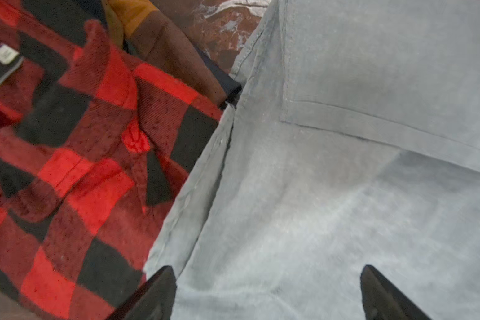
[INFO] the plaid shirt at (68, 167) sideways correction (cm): left by 12.3
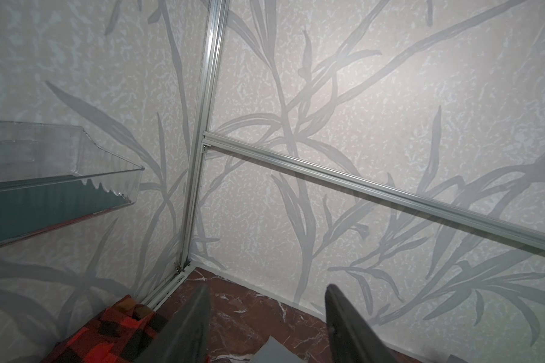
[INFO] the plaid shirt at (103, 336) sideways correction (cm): left by 27.1
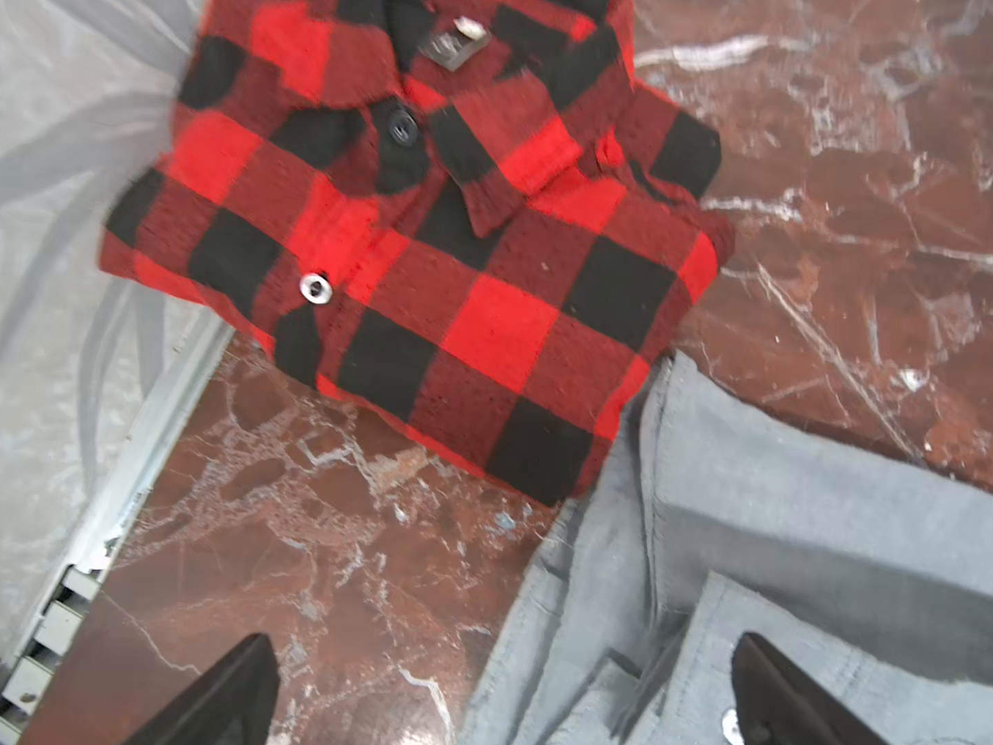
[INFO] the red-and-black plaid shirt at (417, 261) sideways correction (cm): left by 3.5
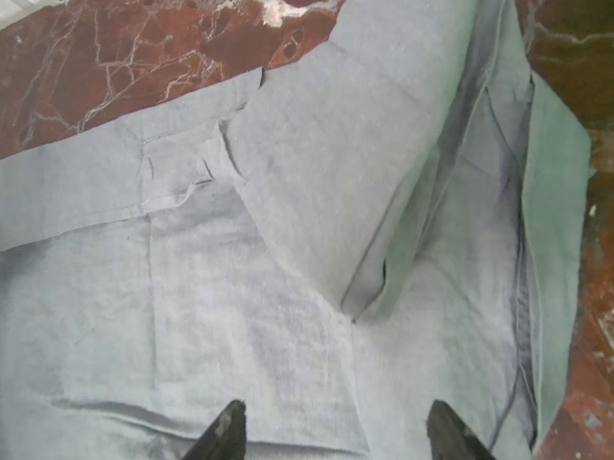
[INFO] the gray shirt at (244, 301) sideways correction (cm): left by 6.8
